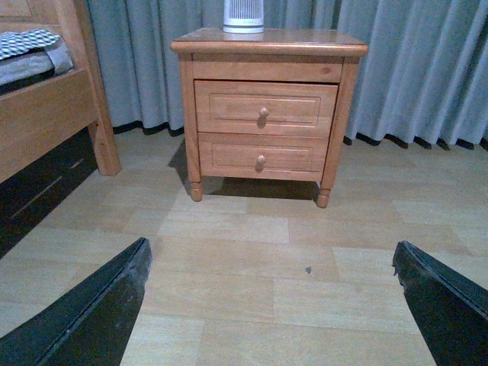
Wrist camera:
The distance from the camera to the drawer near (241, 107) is 81.6 centimeters.
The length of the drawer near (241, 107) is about 36.8 centimeters.
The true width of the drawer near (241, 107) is 13.6 centimeters.
